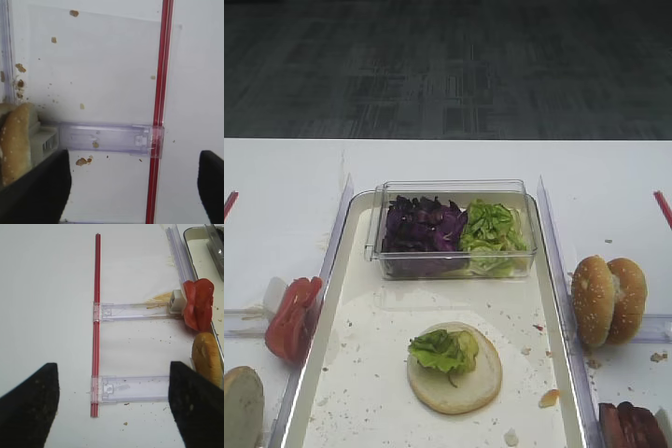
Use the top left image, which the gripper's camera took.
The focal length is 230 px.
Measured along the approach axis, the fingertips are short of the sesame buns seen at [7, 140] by 6.0cm.
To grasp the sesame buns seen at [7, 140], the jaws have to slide left.
